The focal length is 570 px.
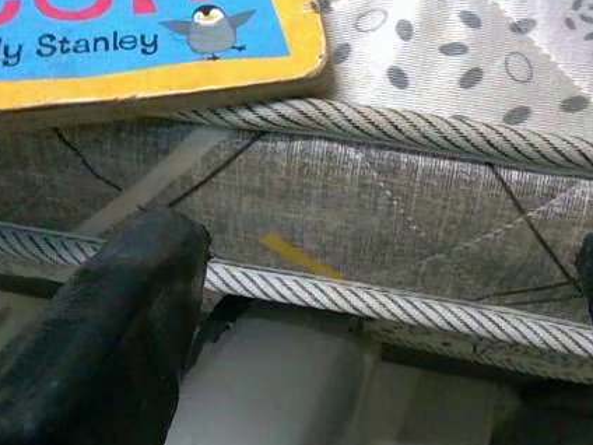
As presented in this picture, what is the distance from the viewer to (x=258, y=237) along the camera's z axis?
7.30 inches

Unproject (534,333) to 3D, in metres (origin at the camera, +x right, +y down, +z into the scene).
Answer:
(0.078, 0.037, 0.182)

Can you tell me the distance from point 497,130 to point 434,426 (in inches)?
17.56

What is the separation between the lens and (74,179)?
0.19 metres

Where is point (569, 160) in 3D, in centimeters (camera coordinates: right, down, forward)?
(7.1, -1.6, 14.4)

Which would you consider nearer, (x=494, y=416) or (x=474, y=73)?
(x=474, y=73)

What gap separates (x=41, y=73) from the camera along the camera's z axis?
166 millimetres

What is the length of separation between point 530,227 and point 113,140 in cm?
12.3

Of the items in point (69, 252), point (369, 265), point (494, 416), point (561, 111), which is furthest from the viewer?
point (494, 416)

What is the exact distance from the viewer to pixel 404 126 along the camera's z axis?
15.1 cm

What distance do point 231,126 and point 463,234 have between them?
0.240ft

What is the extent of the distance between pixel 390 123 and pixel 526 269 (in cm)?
6.0

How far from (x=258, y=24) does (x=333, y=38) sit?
2.3 cm

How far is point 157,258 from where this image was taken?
0.08 m

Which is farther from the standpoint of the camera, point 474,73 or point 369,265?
point 369,265

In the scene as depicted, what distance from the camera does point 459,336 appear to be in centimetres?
20.4

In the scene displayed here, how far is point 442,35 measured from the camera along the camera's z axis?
0.542 ft

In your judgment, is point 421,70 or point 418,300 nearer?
point 421,70

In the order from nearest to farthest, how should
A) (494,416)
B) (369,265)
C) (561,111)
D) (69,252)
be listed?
1. (561,111)
2. (369,265)
3. (69,252)
4. (494,416)

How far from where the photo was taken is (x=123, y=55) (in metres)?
0.17

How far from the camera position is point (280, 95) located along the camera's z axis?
0.536ft

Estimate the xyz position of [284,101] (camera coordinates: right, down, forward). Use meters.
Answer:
(-0.003, -0.034, 0.162)

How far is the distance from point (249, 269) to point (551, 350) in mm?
107
